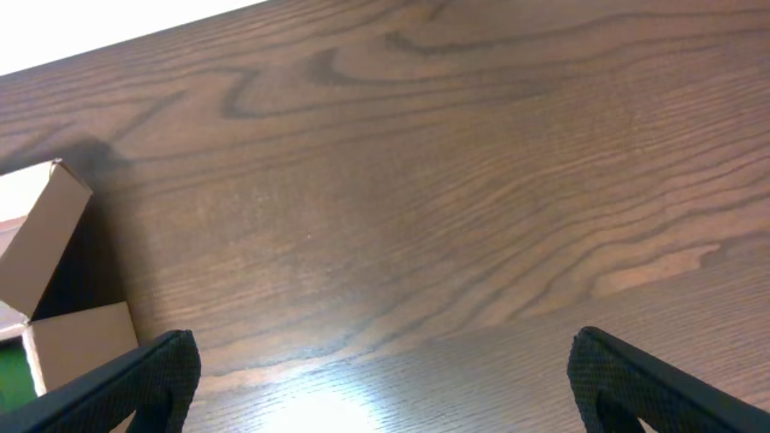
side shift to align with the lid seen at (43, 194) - 0.270 meters left
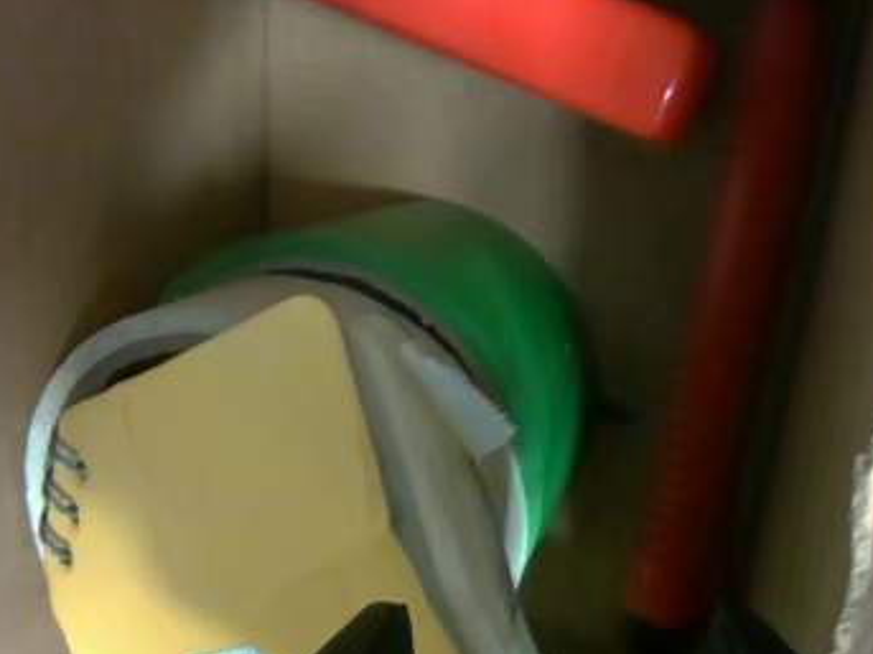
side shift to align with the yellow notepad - 0.045 meters left
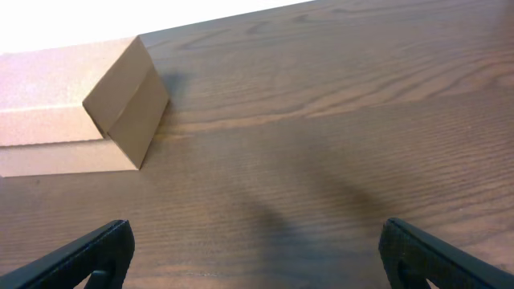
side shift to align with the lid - 0.181 meters left
